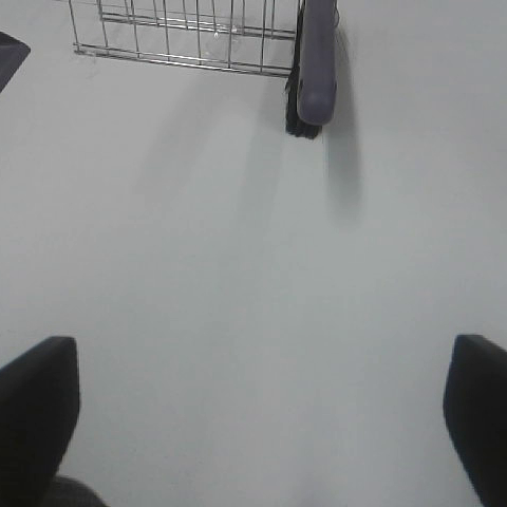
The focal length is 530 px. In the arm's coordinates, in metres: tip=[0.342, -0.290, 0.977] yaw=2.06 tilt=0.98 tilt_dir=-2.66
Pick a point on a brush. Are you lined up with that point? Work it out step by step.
Brush: pixel (312, 64)
Going straight down, the gripper lands: below the picture
Error right in the picture ≈ 0.043 m
Error up in the picture ≈ 0.292 m
Picture right, in the arm's axes = (cos(yaw), sin(yaw)) = (cos(2.06), sin(2.06)) = (-0.470, 0.883)
Picture up, in the arm's axes = (-sin(yaw), cos(yaw)) = (-0.883, -0.470)
Move = error right × picture right + error up × picture up = 0.043 × (-0.470, 0.883) + 0.292 × (-0.883, -0.470) = (-0.278, -0.099) m
Goal = tip + move = (0.342, -0.290) + (-0.278, -0.099) = (0.064, -0.389) m
Length of the move = √((-0.278)² + (-0.099)²) = 0.295 m
Lined up (within 0.02 m)? 0.295 ≥ 0.02, so no
